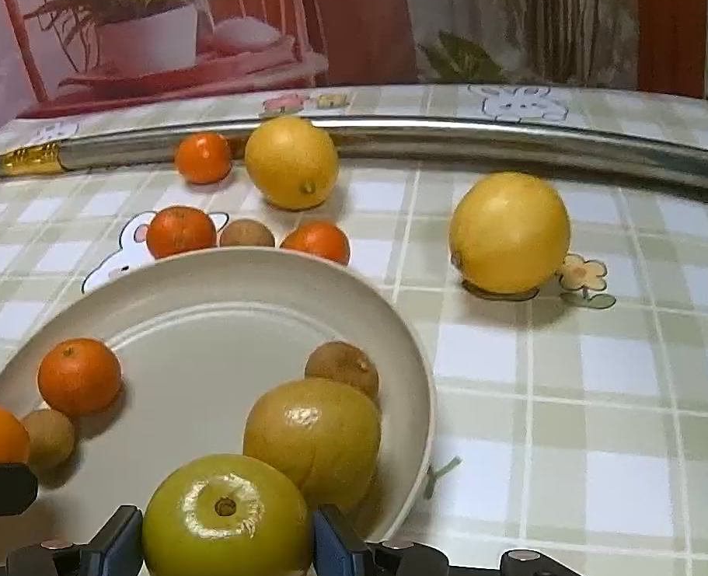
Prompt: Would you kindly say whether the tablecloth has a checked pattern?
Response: Yes, it does.

Prompt: Which has the larger distance to the camera, pixel (190, 485) or pixel (476, 383)?
Response: Pixel (476, 383).

Prompt: Checking: how far is pixel (315, 292) from my camera right now? A rough figure will do. Write numbers in words.
Response: Twenty-eight centimetres.

Prompt: What's the spatial distance between pixel (190, 485) and pixel (476, 383)? A rough figure will do. Write numbers in words.
Response: Sixteen centimetres.

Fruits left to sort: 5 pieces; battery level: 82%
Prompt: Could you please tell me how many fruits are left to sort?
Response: There are 5 pieces of fruit left to sort.

Prompt: Please compare pixel (66, 438) and the yellow-green apple @ (226, 544) and say which is nearer to the camera.
Response: The yellow-green apple @ (226, 544).

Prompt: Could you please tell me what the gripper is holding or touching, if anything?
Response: A round yellow-green fruit.

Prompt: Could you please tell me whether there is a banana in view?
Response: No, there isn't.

